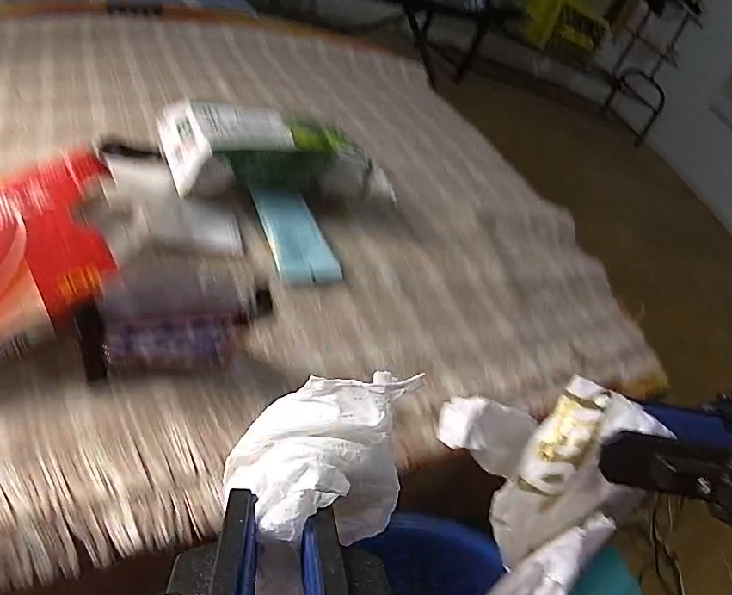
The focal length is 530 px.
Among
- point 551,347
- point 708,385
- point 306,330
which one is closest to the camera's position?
point 306,330

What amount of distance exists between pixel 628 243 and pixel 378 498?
1625 mm

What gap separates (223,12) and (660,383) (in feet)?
2.260

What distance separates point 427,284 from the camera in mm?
354

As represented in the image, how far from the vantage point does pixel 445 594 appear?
320 mm

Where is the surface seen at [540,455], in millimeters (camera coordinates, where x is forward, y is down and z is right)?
(173, 52, 62)

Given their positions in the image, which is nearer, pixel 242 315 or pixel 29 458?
pixel 29 458

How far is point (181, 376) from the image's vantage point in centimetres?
23.0

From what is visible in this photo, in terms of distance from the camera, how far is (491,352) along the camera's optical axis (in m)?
0.340

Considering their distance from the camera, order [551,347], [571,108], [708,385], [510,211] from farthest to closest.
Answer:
[571,108]
[708,385]
[510,211]
[551,347]

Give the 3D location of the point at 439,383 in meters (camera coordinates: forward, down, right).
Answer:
(0.299, 0.048, 0.043)

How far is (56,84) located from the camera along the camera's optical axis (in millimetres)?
358

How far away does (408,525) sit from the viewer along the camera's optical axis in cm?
28.2

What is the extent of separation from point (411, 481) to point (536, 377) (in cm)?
12.5

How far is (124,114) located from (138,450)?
0.276 m

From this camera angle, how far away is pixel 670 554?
70.9 cm

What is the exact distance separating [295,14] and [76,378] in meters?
1.965

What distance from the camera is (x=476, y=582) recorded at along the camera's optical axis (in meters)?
0.301

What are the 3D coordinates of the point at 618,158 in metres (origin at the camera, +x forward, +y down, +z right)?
(2.177, -0.657, 1.159)

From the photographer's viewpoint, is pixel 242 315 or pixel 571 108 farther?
pixel 571 108

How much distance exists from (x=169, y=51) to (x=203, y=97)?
0.106 meters

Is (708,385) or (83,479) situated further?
(708,385)

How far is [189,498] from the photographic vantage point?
0.634 ft
